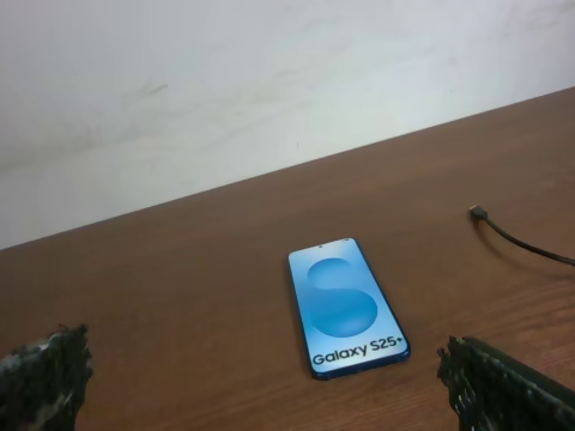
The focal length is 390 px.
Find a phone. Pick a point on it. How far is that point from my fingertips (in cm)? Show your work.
Where the fingertips would meet: pixel (270, 354), depth ≈ 9.5 cm
Phone: pixel (357, 341), depth ≈ 29.9 cm
Forward = object depth − fingertip depth = 29.9 − 9.5 = 20.4 cm
Right of the fingertips ≈ 6.5 cm
Down from the fingertips ≈ 6.3 cm
Total distance = √(forward² + right² + down²) = √(20.4² + 6.5² + 6.3²) = 22.3 cm
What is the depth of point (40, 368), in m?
0.08
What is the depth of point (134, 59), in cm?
53.6
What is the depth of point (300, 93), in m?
0.59
